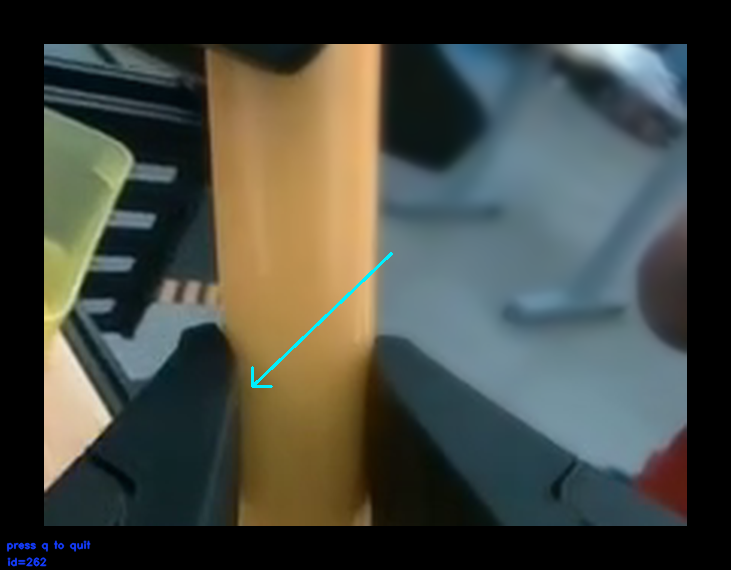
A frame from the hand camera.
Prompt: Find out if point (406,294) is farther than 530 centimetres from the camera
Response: Nope.

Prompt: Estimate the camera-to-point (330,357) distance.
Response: About 9.7 centimetres.

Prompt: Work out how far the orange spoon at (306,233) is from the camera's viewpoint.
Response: About 9.4 centimetres.

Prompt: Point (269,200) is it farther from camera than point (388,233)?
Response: Nope.

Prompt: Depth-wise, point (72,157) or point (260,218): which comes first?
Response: Point (260,218).

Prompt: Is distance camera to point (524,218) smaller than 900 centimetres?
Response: Yep.

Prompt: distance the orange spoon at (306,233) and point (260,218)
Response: About 0.5 centimetres.

